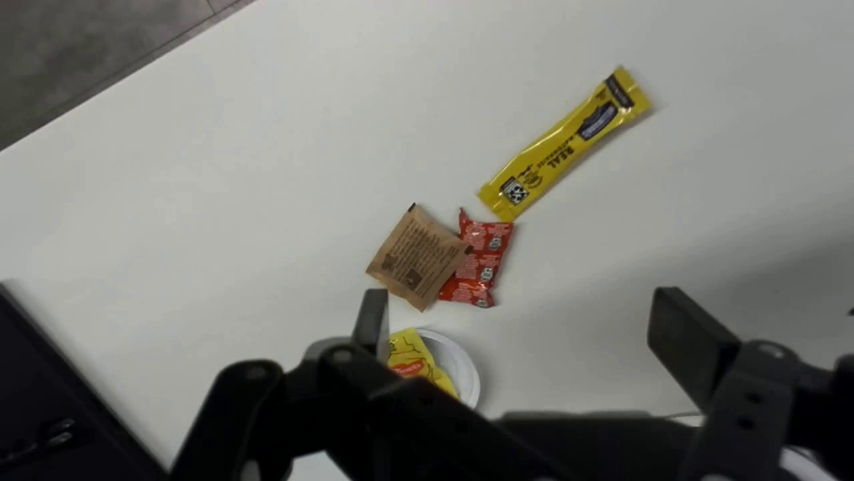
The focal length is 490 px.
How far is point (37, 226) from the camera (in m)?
0.346
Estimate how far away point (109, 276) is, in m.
0.356
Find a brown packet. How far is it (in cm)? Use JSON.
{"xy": [422, 251], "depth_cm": 31.8}
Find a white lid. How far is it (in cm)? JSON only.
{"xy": [452, 358], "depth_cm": 34.9}
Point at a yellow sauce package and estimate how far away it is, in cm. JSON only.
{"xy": [618, 102], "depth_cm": 27.2}
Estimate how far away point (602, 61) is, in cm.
27.4
